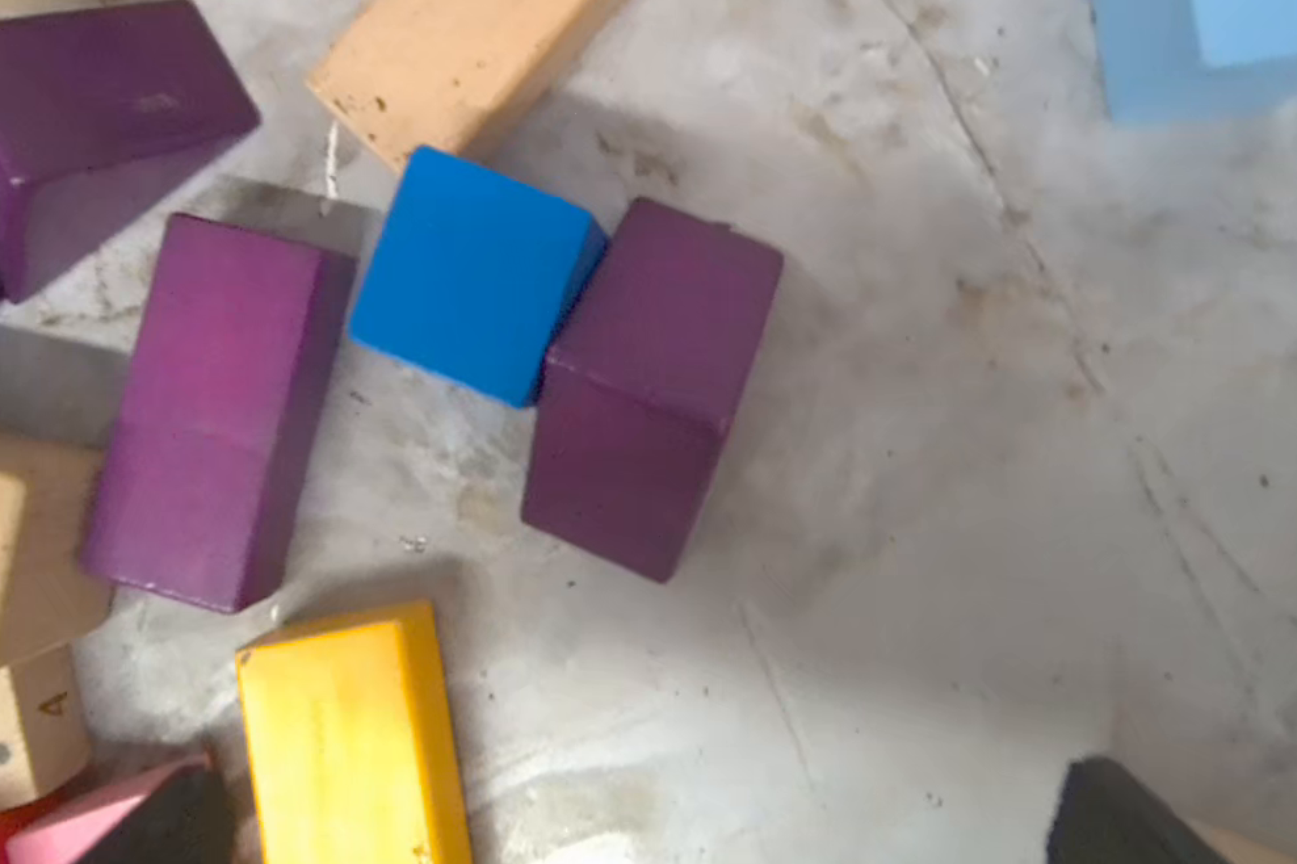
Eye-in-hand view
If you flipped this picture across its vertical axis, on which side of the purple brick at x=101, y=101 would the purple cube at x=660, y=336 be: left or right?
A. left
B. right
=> A.
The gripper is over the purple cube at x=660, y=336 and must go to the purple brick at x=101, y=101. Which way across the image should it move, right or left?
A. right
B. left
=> B.
